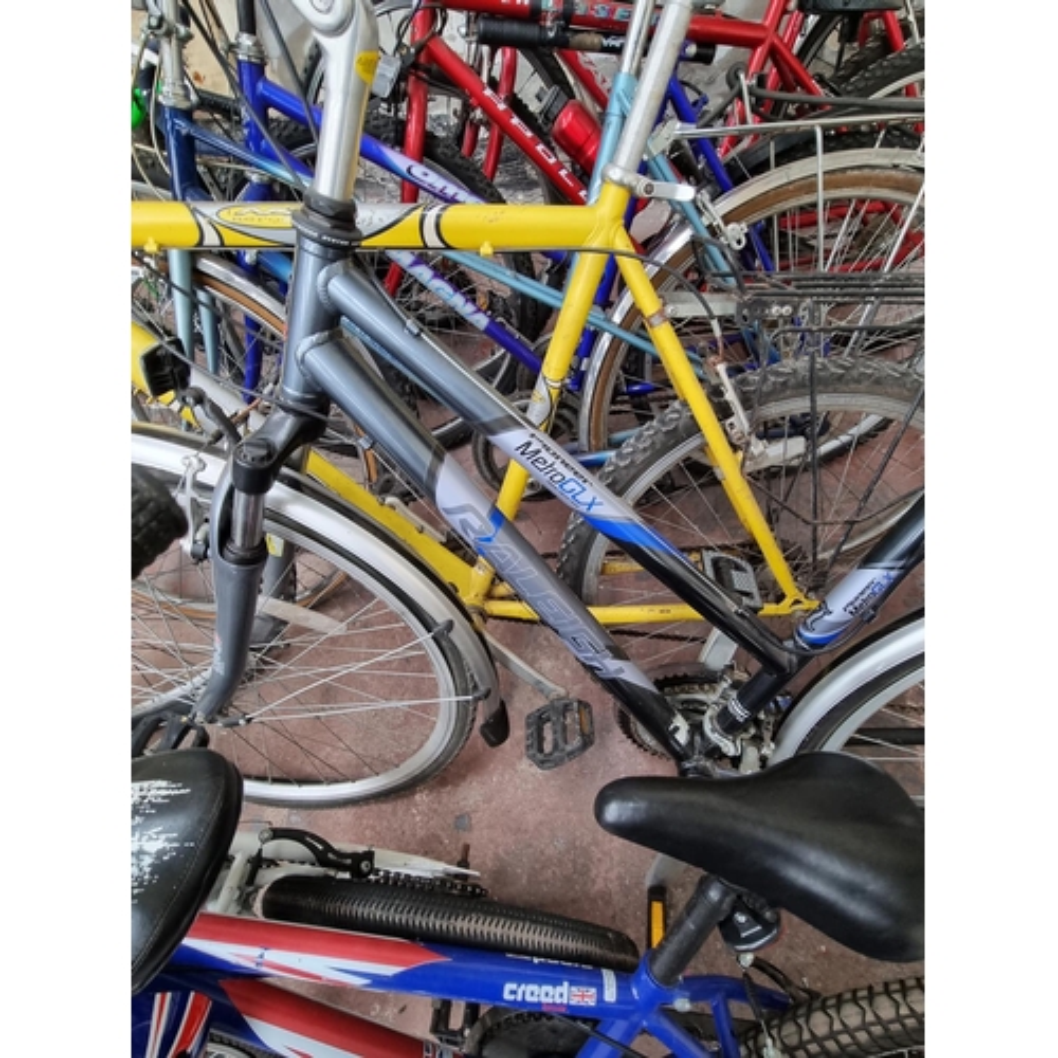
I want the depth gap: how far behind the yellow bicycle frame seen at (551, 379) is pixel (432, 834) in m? 0.248 metres.
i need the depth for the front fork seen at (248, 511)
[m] 0.820 metres.
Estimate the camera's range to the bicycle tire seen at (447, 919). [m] 0.837 metres.
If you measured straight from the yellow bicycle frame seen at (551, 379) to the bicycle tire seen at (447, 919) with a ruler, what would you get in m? 0.645 metres.
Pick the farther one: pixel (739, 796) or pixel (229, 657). Pixel (229, 657).
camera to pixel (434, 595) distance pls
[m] 0.956 metres.
